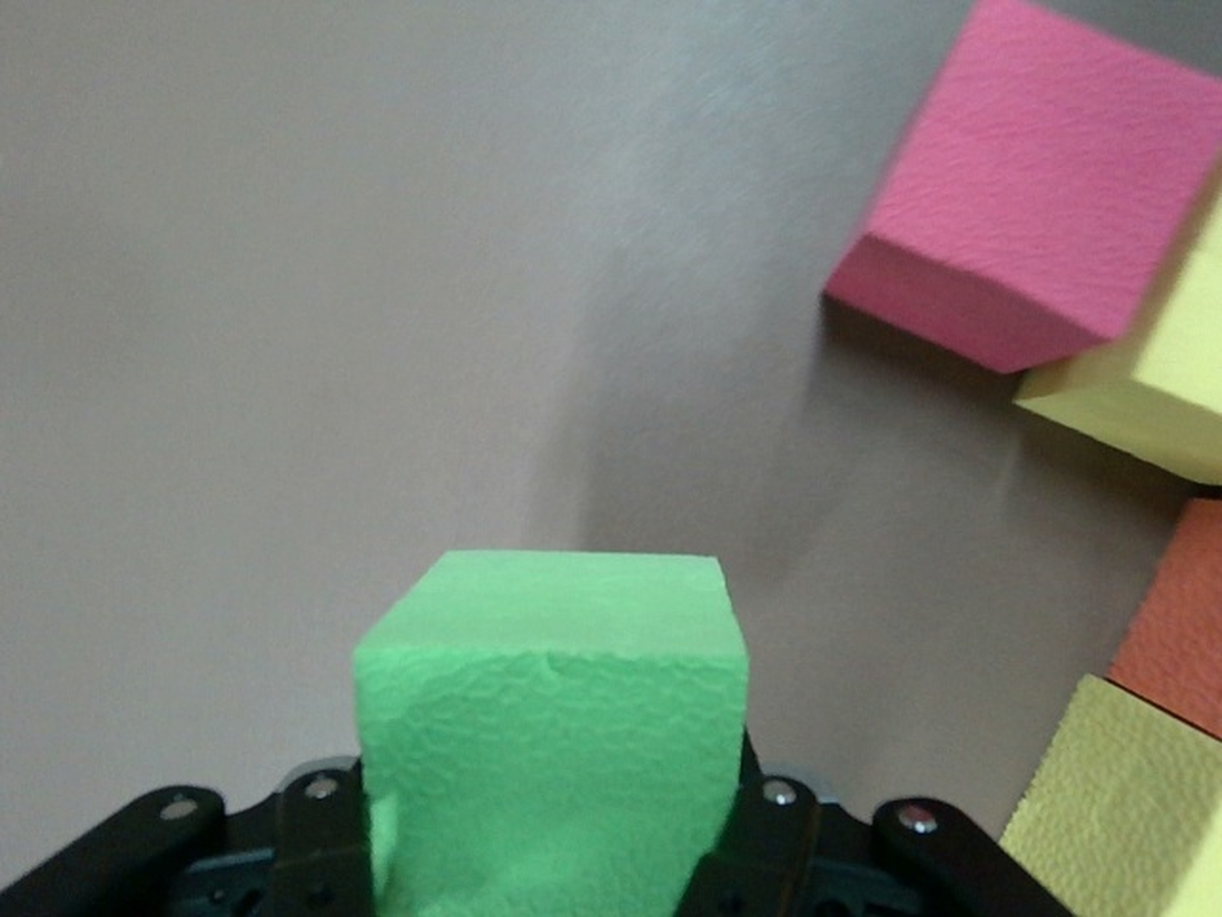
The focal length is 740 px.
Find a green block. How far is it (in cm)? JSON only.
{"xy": [554, 698], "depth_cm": 10.7}
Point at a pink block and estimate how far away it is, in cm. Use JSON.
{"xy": [1051, 167], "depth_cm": 16.2}
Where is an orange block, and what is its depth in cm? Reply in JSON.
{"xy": [1169, 660], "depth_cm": 19.6}
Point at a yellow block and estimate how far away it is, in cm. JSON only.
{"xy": [1117, 820], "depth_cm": 18.5}
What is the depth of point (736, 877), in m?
0.088
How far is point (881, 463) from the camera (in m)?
0.221
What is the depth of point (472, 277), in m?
0.232
